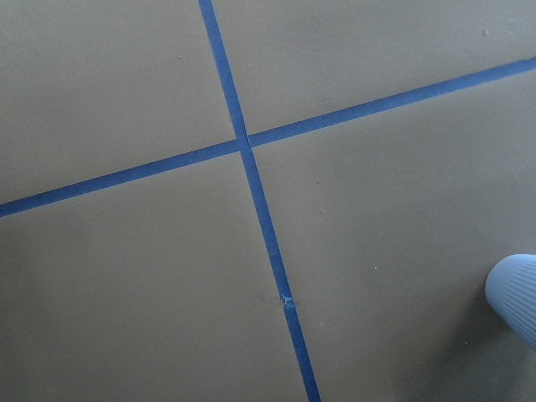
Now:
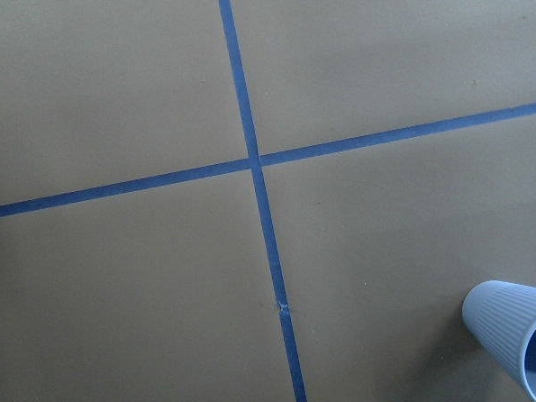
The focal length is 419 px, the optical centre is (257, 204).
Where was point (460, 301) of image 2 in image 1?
[482, 280]
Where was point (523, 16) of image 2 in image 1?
out of view
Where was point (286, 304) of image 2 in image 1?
[289, 296]
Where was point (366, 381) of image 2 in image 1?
[383, 374]
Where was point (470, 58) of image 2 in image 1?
[477, 6]
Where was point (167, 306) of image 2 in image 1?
[160, 307]
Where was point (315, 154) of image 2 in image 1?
[310, 129]
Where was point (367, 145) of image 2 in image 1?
[368, 114]
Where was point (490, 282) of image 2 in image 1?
[515, 256]
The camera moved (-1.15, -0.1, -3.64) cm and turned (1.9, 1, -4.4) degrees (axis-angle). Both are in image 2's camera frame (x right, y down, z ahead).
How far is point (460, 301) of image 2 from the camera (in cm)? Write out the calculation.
Match in image 1: (482, 280)
Lens distortion: small
Corrected for the turn = (482, 280) rotated by (-1.9, -1, 4.4) degrees = (467, 310)
Disparity in y = 310 - 301 = 9 px, too small to triangulate
Estimated depth ≈ 38.2 cm
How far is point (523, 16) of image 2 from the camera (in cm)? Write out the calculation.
Match in image 1: out of view, so can't triangulate
Estimated depth ≈ 37.2 cm
